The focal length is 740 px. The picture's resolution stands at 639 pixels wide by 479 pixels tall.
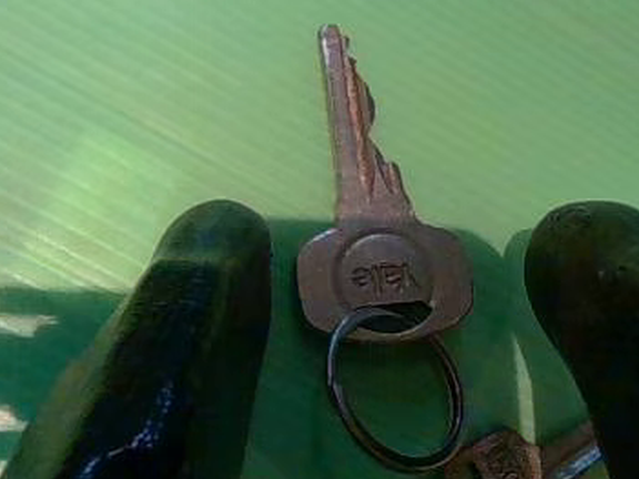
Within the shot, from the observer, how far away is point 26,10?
0.123 metres

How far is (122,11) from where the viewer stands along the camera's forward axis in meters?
0.126

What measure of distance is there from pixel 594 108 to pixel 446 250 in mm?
50

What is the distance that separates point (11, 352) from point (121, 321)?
0.126 feet

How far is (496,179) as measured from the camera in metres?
0.128

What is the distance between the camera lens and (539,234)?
10.3cm

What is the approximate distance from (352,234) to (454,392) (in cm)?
2.8

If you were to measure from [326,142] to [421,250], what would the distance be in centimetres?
2.5

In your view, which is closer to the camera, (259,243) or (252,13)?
(259,243)

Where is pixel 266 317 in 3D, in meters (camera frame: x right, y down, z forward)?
(-0.007, 0.011, 0.106)

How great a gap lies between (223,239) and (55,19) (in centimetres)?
5.9

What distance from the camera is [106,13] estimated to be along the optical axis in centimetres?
12.5

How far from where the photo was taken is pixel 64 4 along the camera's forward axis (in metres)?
0.125

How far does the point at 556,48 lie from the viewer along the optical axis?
0.460ft

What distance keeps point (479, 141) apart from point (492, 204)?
0.040 ft

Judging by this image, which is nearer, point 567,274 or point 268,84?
point 567,274

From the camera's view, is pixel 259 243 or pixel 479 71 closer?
pixel 259 243

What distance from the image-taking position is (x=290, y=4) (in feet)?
0.430

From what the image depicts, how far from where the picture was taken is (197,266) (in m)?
0.081

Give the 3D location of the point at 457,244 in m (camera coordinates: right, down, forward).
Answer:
(0.022, 0.001, 0.114)

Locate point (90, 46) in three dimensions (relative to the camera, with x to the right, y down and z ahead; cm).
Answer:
(-3.8, -3.2, 12.3)
